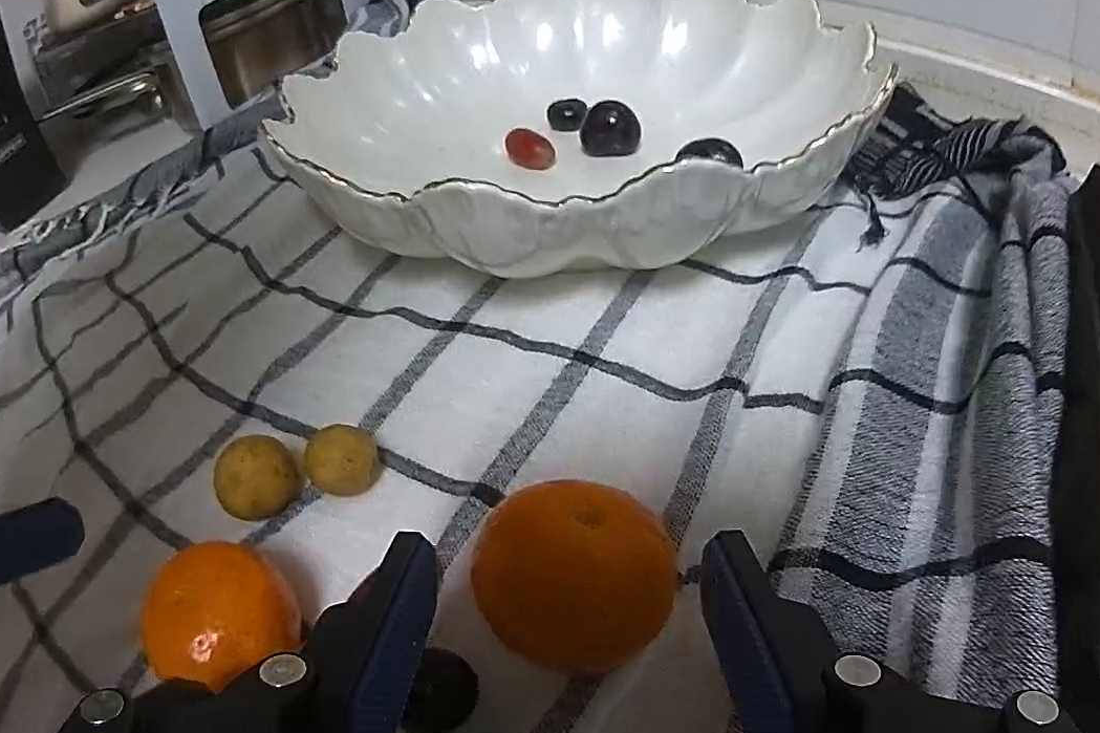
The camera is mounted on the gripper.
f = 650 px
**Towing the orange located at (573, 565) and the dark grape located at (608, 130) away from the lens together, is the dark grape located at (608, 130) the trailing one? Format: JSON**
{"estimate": "no"}

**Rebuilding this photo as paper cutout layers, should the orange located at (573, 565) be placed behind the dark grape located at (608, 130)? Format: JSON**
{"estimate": "no"}

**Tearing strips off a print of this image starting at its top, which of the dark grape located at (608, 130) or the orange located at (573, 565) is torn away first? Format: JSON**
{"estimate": "the dark grape"}

